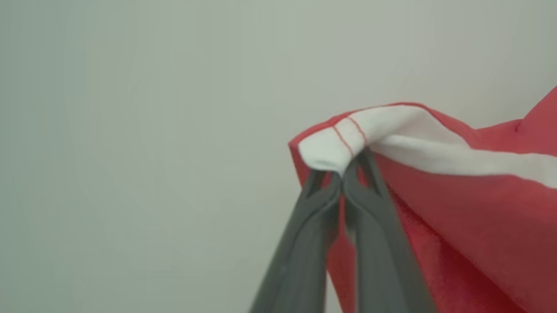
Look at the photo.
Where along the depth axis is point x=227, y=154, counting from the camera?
380 mm
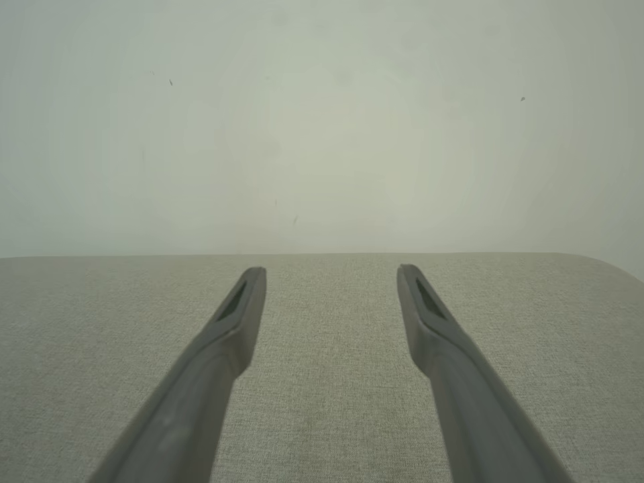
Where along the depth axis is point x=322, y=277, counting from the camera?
398 mm
